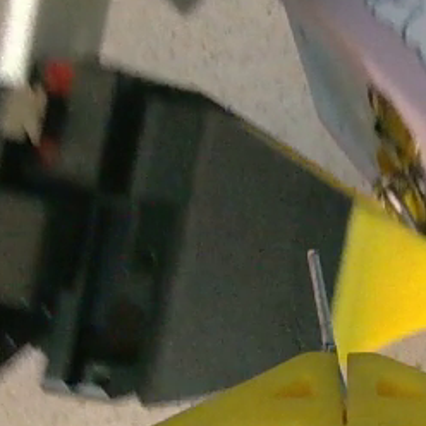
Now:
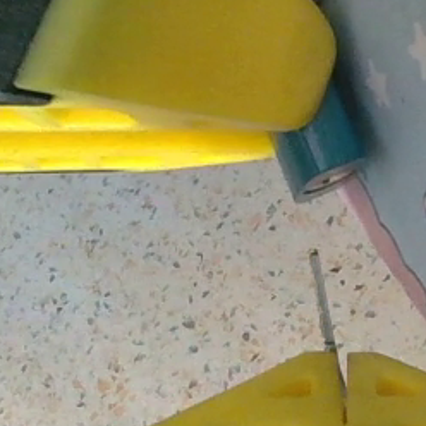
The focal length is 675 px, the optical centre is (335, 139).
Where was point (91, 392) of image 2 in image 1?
out of view
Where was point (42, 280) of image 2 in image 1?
hidden
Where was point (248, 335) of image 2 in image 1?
out of view
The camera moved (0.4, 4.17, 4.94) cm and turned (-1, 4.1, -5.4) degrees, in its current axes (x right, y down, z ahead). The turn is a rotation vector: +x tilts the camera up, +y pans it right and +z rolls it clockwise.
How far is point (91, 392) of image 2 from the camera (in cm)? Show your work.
Same point in image 1: out of view, so can't triangulate
Depth by eye: about 20.4 cm
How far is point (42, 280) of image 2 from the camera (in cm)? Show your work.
Same point in image 1: hidden, so can't triangulate
Depth by eye: about 23.4 cm
